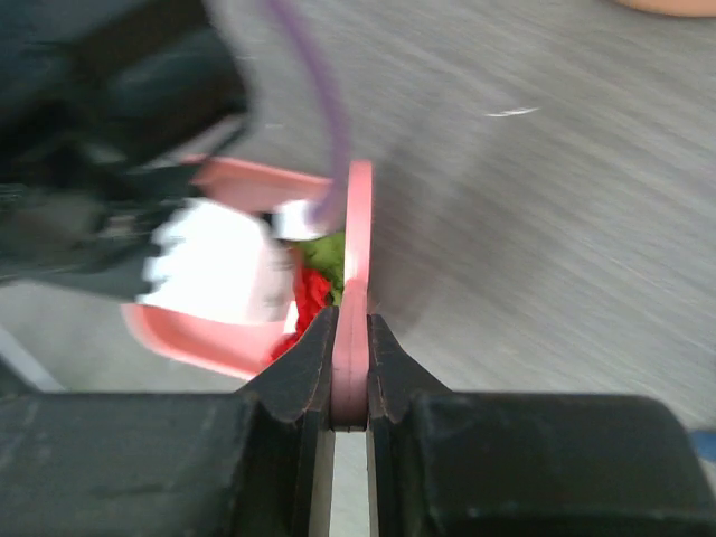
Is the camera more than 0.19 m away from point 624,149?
Yes.
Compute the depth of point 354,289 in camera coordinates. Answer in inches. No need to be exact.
Approx. 6 in.
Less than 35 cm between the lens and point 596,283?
Yes.
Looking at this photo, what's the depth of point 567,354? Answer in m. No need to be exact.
Approx. 0.26 m.
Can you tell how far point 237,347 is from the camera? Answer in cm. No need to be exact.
Approx. 31 cm.
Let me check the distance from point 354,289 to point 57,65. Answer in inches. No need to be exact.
Approx. 4 in.
